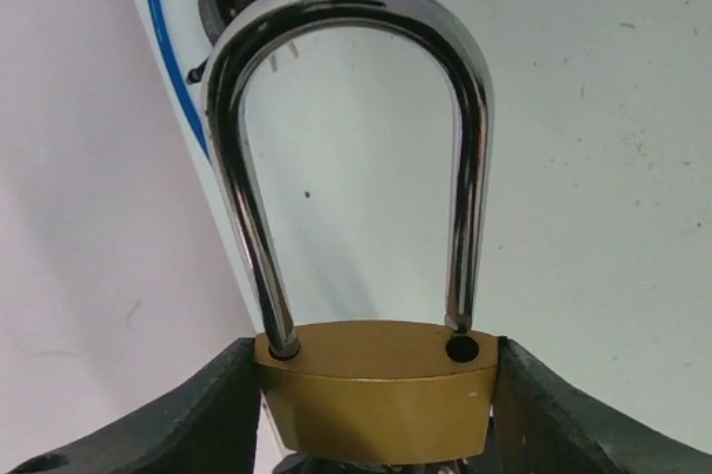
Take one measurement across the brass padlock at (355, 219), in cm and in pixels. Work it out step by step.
Physical span ≈ 5.3 cm
Edge pixels: (234, 223), (482, 216)
Span in the image = √((482 − 234)² + (223 − 216)²) = 248 px
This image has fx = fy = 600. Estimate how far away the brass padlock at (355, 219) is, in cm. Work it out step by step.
Distance from the camera = focal length × physical span / span in the image = 600 × 5.3 / 248 = 12.8 cm
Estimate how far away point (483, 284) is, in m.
0.407
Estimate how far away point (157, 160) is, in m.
0.738
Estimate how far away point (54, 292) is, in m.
0.675
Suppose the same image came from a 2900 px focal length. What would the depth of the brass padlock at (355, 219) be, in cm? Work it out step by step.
Distance from the camera = focal length × physical span / span in the image = 2900 × 5.3 / 248 = 62.0 cm
